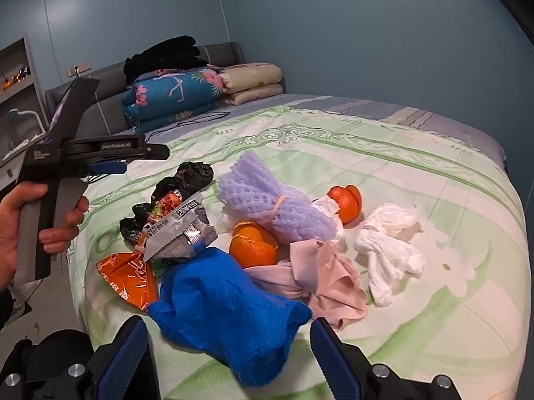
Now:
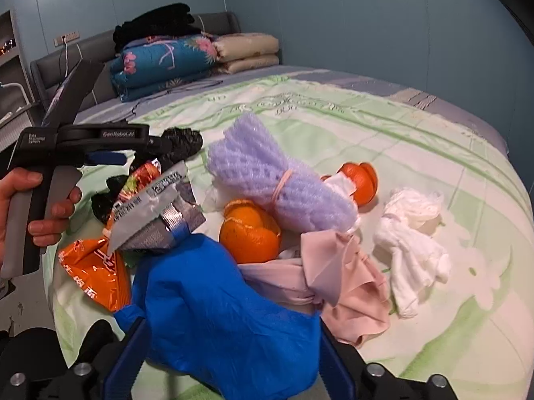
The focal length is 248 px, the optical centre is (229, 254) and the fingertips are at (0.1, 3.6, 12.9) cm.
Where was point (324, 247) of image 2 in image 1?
[307, 252]
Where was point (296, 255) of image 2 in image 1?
[288, 260]
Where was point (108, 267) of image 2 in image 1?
[139, 275]
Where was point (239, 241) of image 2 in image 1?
[244, 251]
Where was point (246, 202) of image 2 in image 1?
[249, 223]
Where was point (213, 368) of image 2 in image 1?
[223, 344]
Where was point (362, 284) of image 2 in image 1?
[339, 278]
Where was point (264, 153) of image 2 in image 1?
[263, 183]
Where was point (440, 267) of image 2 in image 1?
[412, 264]
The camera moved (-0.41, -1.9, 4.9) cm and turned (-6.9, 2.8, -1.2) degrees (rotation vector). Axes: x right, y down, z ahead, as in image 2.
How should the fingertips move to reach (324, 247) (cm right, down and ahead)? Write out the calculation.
Same point in image 1: (307, 252)
Lens distortion: too large to triangulate
Estimated depth ≈ 13.5 cm
Right of the camera ≈ 5.5 cm
Down from the camera ≈ -0.4 cm
From the fingertips = (right, down, depth) - fingertips = (5.5, -0.4, 13.5) - (0.1, 3.6, 12.9) = (5.4, -4.0, 0.6) cm
Would closing now pinch that exact spot? no
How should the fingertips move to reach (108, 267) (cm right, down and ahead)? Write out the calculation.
Same point in image 1: (139, 275)
Lens distortion: large, but it has little effect on this depth
With the camera's turn undone = (139, 275) rotated by (6.9, -2.8, 1.2) degrees = (125, 243)
Disparity in y = 243 - 267 = -24 px
Pixels from centre = 243 - 254 = -11 px
Depth = (focal length · move down - pixels from centre · move ahead) / disparity = (248 · (-1.9) - (-11) · 4.9) / (-24) = (-471.2 - (-53.9)) / (-24) = -417.3 / (-24) = 17.4 cm
Right of the camera ≈ -9.3 cm
Down from the camera ≈ 1.0 cm
From the fingertips = (right, down, depth) - fingertips = (-9.3, 1.0, 17.4) - (0.1, 3.6, 12.9) = (-9.4, -2.6, 4.5) cm
Would closing now pinch that exact spot? no
